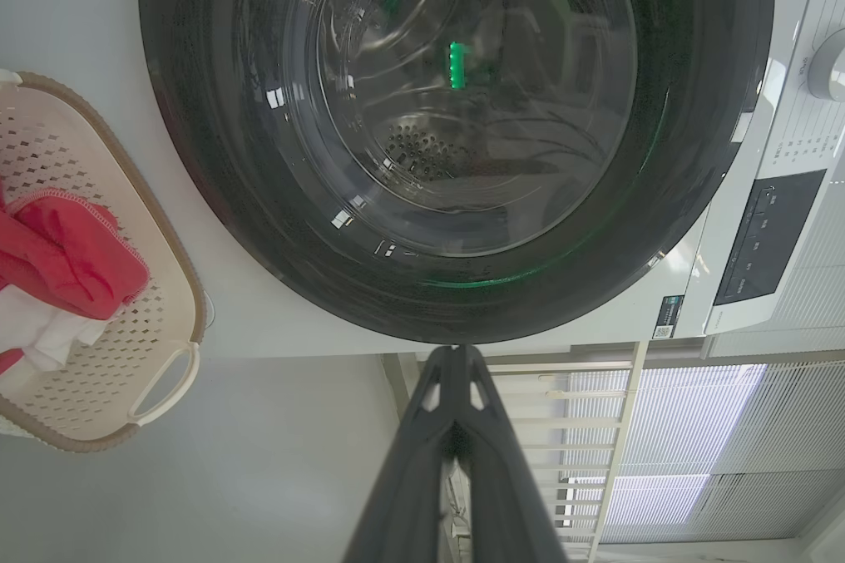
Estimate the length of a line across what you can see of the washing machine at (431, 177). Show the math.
True size ≈ 58.6 cm
Edges: (191, 177), (827, 177)
Size in the image = 827 − 191 = 636 px
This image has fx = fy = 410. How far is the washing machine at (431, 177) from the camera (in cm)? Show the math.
Depth = focal length × true size / size in the image = 410 × 58.6 / 636 = 37.8 cm
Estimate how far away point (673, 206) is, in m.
0.342
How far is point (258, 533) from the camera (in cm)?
74.2
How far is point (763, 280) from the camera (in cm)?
44.6
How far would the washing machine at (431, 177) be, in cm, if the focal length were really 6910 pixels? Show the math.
Depth = focal length × true size / size in the image = 6910 × 58.6 / 636 = 636.7 cm
